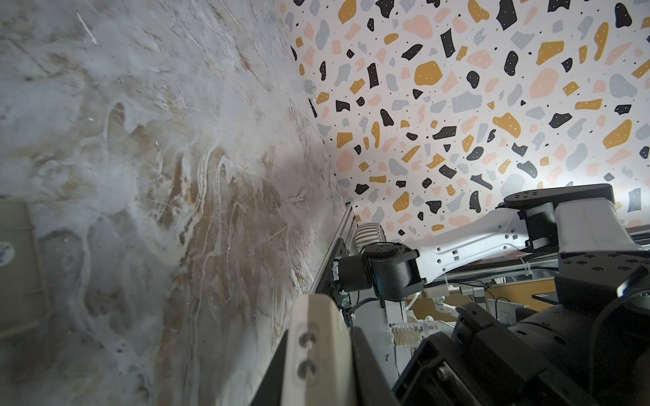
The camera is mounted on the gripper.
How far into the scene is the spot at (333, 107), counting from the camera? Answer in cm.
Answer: 66 centimeters
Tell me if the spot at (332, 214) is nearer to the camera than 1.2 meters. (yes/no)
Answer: Yes
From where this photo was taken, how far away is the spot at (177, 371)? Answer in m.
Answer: 0.16 meters
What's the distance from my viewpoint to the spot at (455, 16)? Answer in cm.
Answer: 54 centimeters
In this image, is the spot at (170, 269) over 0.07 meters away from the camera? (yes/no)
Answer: Yes
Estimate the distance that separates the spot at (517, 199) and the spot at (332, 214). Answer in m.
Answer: 0.34 meters
